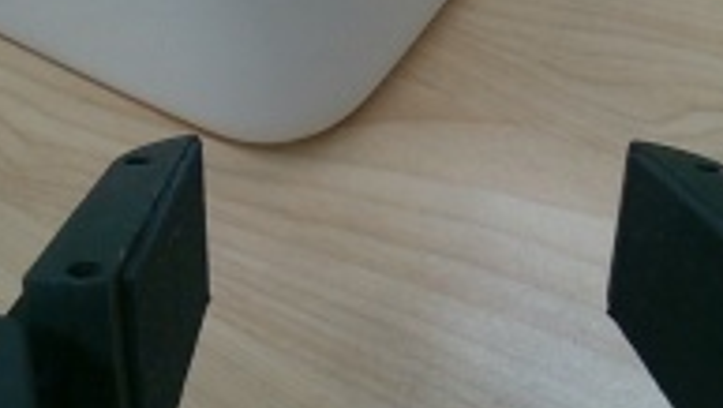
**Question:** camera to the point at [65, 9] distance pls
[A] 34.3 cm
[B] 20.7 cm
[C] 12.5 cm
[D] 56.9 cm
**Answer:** B

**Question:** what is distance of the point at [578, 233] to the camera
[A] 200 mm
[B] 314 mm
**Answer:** A

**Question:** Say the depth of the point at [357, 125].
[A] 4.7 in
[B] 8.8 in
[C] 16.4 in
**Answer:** B

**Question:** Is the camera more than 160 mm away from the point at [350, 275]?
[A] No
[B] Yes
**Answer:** B

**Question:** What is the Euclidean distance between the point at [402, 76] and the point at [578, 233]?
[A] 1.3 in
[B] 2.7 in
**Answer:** B

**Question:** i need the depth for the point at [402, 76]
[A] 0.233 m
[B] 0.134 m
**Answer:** A

